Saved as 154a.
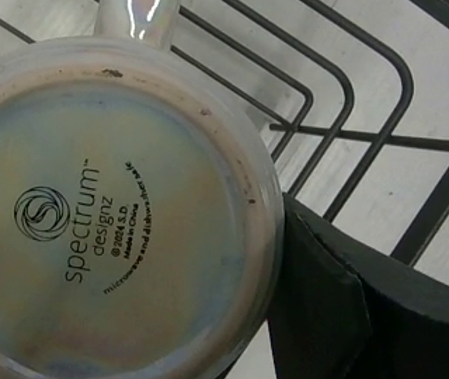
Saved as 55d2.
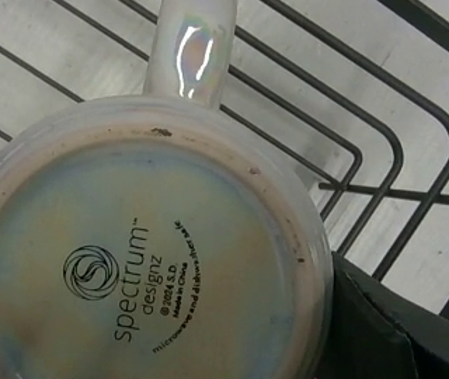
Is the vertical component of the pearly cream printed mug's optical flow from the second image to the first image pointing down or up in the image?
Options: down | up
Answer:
up
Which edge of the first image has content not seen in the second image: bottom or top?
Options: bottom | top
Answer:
bottom
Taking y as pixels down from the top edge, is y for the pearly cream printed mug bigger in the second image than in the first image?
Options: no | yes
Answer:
yes
